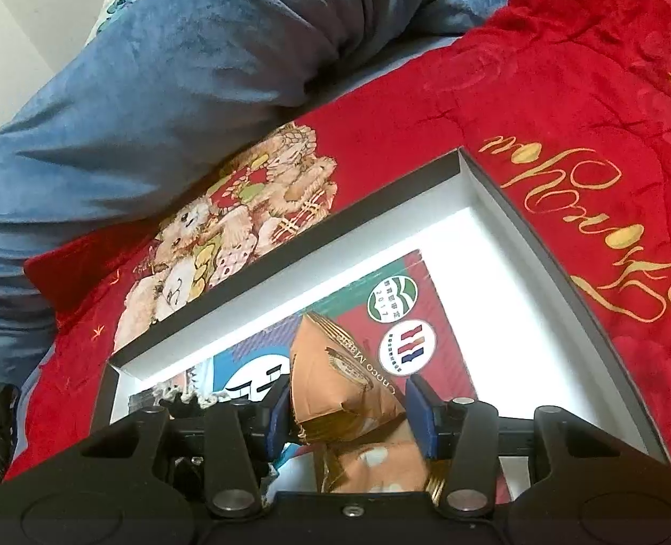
From the camera, how far is the surface at (79, 473)?
1: 20.8 inches 2: 2.2 inches 3: 4.6 inches 4: 9.8 inches
2
I'm trying to tell which is farther from the camera, the surface at (313, 14) or the surface at (396, 350).
1: the surface at (396, 350) 2: the surface at (313, 14)
2
Distance from the surface at (396, 350) to the surface at (71, 291)?
1: 6.7 inches 2: 11.8 inches 3: 20.8 inches
3
Is the surface at (71, 291) less than 10 inches away from where the picture was taken?
1: No 2: Yes
1
Please determine how far apart the surface at (313, 14) and the surface at (638, 104) are.
1: 14.7 inches 2: 8.2 inches
1
How far is the surface at (476, 208) from where the picture was taken?
1: 4.0 inches 2: 8.7 inches
2
